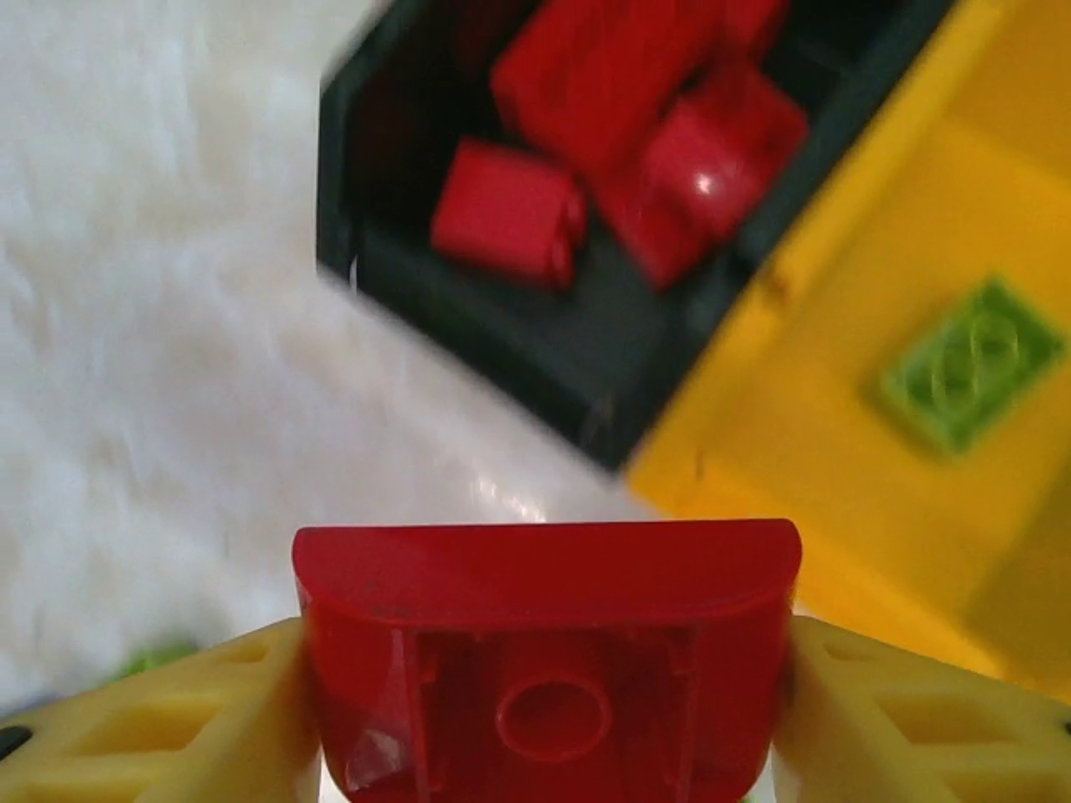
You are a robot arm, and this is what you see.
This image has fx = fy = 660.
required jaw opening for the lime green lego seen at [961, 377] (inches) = 1.2
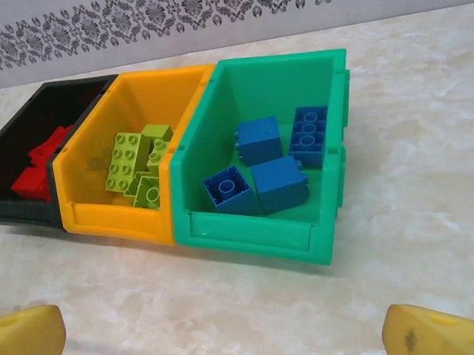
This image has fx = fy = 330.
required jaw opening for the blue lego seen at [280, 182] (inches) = 1.7
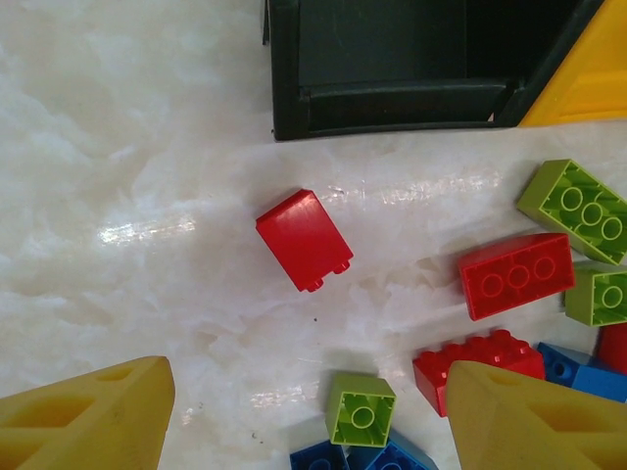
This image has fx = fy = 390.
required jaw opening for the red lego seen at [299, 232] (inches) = 1.2
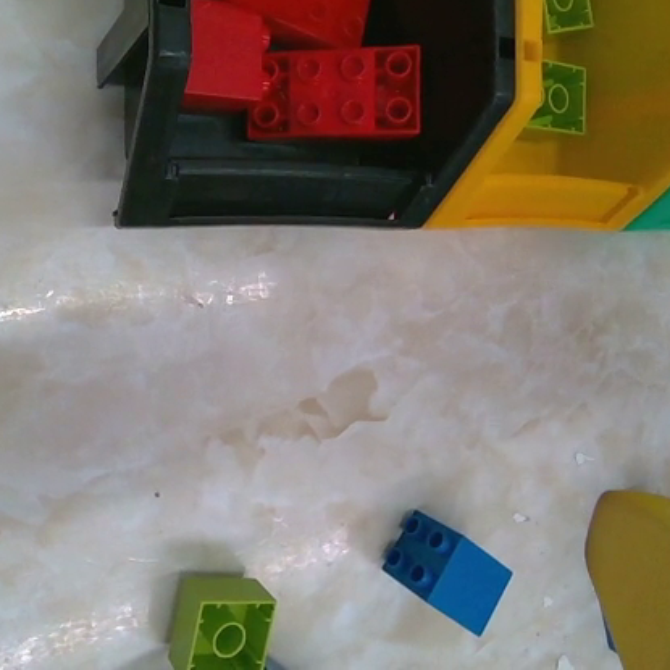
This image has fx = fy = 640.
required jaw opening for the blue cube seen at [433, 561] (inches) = 1.2
